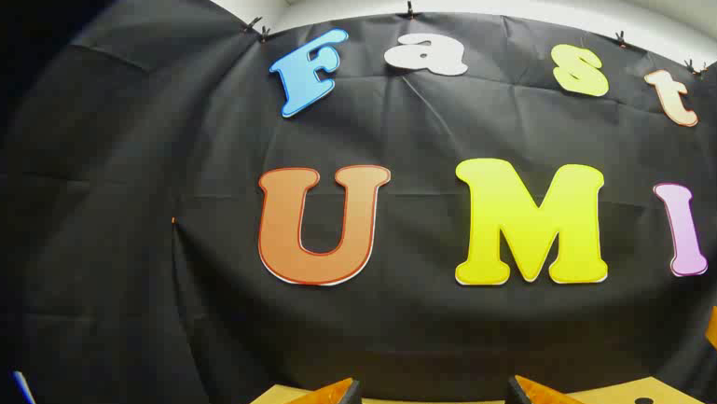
| distance camera to the black cloth wall at pixel [440, 319] | 53.3 centimeters |
| distance camera to the spot at pixel [209, 288] | 70.1 centimeters |
| distance camera to the spot at pixel [561, 75] | 65.6 centimeters |
| distance camera to the spot at pixel [316, 315] | 60.3 centimeters |
| distance camera to the spot at pixel [683, 195] | 44.7 centimeters |
